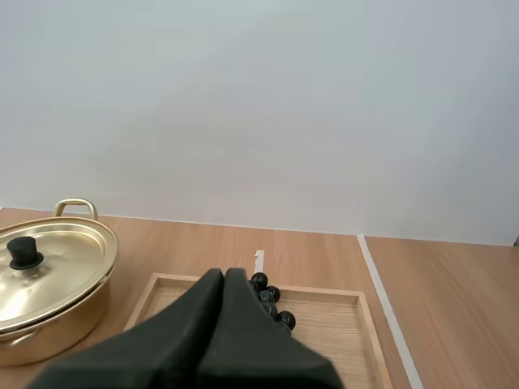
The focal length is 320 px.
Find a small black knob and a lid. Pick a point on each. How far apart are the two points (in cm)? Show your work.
Small black knob: at (26, 255), depth ~ 30.8 cm
Lid: at (58, 257), depth ~ 33.1 cm
Offset in the image plane ~ 1.9 cm
Depth offset = 33.1 - 30.8 = 2.3 cm
Straight-line distance = sqrt(offset in the image plane**2 + depth offset**2) = sqrt(1.9**2 + 2.3**2) = 3.0 cm
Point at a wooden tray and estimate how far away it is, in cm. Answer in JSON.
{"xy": [349, 342], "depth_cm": 33.8}
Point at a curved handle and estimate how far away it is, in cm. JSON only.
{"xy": [70, 202], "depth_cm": 40.0}
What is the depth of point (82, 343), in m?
0.328
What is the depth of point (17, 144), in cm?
47.7
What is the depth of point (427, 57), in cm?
38.8
